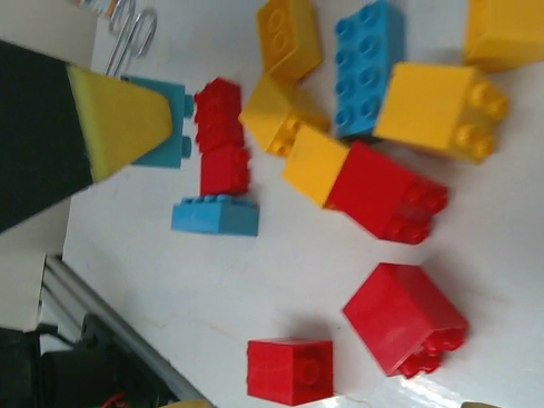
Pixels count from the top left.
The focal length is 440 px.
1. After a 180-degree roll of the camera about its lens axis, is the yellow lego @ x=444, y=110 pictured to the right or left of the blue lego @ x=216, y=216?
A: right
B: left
B: left
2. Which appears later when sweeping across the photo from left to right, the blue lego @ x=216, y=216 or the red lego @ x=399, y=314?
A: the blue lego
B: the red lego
B: the red lego
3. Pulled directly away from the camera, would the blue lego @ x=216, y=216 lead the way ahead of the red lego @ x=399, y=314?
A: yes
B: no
A: yes
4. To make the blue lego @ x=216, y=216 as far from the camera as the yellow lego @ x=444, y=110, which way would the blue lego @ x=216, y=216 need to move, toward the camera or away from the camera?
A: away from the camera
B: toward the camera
B: toward the camera
